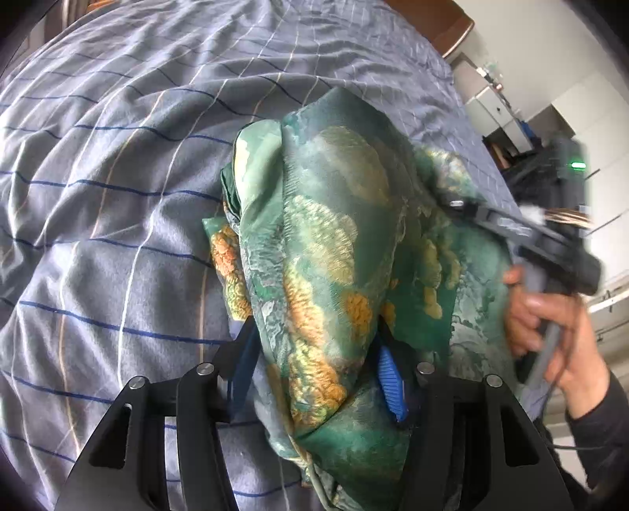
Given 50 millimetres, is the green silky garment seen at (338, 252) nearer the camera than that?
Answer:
no
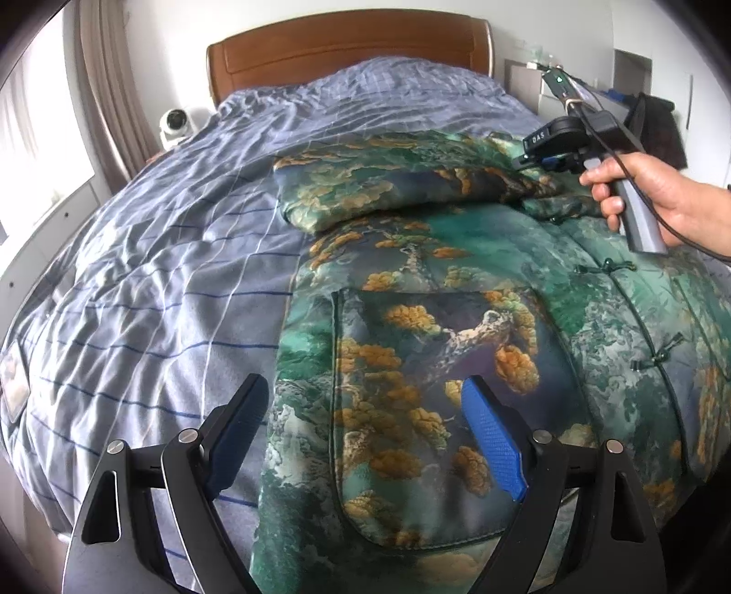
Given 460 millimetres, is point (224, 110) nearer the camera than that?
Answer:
no
